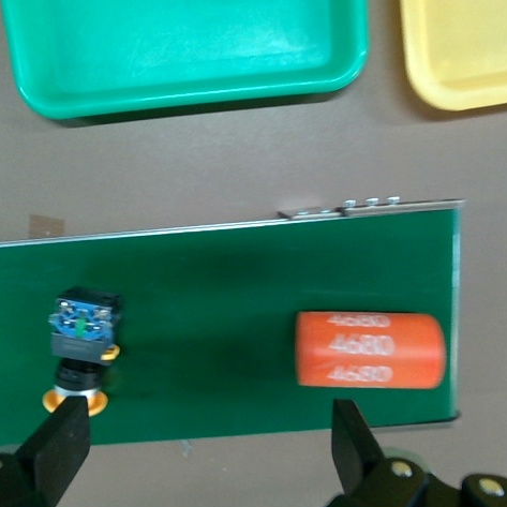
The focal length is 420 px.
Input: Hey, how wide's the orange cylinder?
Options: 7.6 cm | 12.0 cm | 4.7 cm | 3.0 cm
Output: 4.7 cm
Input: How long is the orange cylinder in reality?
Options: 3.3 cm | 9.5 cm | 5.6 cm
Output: 9.5 cm
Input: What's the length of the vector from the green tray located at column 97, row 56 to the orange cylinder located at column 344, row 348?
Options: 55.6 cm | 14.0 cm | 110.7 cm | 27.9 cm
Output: 27.9 cm
